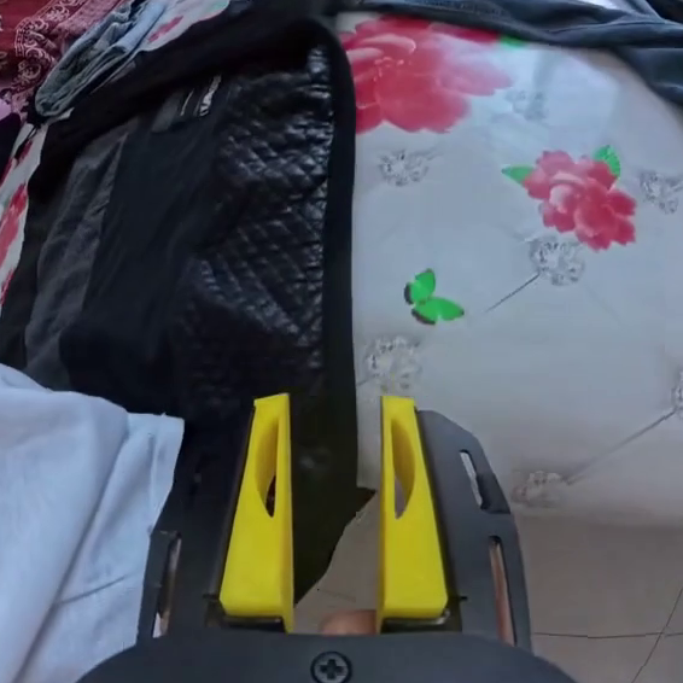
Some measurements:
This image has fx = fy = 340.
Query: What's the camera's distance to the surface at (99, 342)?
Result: 0.252m
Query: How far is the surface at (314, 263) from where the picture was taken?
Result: 0.214m
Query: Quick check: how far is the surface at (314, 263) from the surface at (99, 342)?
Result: 0.201m
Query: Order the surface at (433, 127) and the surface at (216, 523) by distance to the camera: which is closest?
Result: the surface at (216, 523)
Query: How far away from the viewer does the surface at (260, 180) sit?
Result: 0.238m
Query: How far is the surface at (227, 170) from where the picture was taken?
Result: 0.251m
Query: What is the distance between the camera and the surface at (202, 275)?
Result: 0.232m
